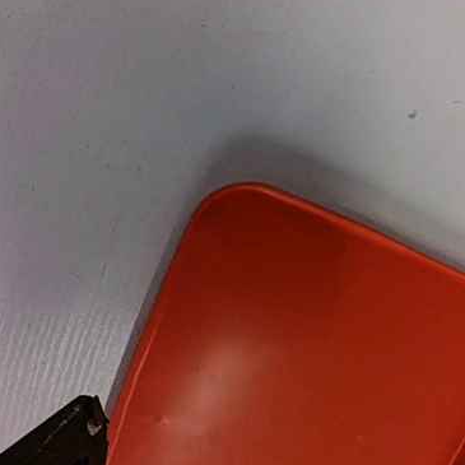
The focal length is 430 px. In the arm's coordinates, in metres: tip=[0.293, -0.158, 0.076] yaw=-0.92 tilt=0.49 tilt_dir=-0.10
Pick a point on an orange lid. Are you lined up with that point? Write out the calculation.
Orange lid: at (312, 371)
Going straight down, the gripper lands at: (223, 321)
Gap right in the image ≈ 0.038 m
Gap up in the image ≈ -0.026 m
Image right, in the arm's axes = (cos(yaw), sin(yaw)) = (cos(-0.92), sin(-0.92)) = (0.606, -0.796)
Image up, in the arm's axes = (-sin(yaw), cos(yaw)) = (0.796, 0.606)
Move = gap right × image right + gap up × image up = 0.038 × (0.606, -0.796) + (-0.026) × (0.796, 0.606) = (0.002, -0.046) m
New position = tip + move = (0.293, -0.158) + (0.002, -0.046) = (0.295, -0.204) m
Distance to move = √(0.002² + (-0.046)²) = 0.046 m
Lined up (within 0.02 m)? 0.046 ≥ 0.02, so no
